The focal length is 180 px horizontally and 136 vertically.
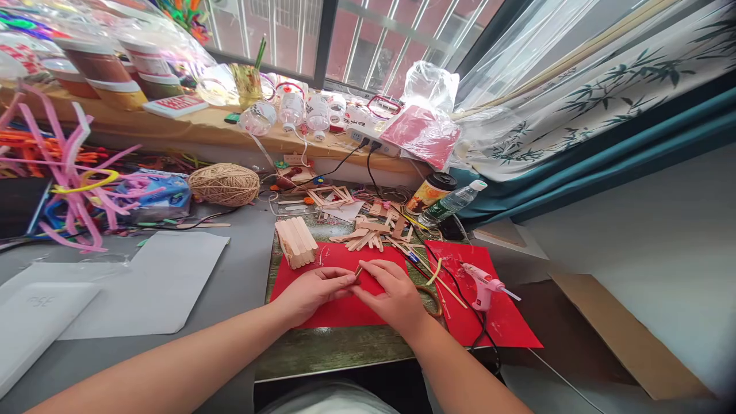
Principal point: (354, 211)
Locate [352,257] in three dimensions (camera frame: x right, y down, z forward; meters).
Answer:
(-0.004, 0.145, 0.435)

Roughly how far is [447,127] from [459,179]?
0.24 meters

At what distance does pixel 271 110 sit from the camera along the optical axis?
0.44m

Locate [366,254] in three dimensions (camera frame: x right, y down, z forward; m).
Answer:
(0.029, 0.141, 0.451)

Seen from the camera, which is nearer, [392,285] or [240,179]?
[392,285]

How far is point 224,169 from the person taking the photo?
37.2 cm

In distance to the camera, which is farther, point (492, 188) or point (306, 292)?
point (492, 188)

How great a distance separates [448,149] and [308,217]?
495 millimetres

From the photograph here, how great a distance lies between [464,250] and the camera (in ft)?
1.77

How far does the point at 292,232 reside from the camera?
1.078 feet

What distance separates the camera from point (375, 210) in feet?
1.81

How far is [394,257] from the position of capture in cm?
46.1

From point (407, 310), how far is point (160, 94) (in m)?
0.77

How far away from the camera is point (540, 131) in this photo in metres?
0.49

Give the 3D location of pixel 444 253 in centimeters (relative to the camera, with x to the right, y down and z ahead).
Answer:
(25.2, 15.8, 51.1)

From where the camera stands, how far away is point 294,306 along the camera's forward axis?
0.854ft

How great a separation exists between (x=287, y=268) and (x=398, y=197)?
0.45 m

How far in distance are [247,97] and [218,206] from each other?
381mm

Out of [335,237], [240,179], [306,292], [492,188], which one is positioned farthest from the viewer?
[492,188]

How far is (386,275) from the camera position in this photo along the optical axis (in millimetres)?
291

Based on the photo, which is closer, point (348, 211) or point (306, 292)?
point (306, 292)

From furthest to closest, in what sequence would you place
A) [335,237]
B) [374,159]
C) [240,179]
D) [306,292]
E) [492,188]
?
[492,188], [374,159], [335,237], [240,179], [306,292]

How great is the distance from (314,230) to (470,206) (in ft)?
1.83
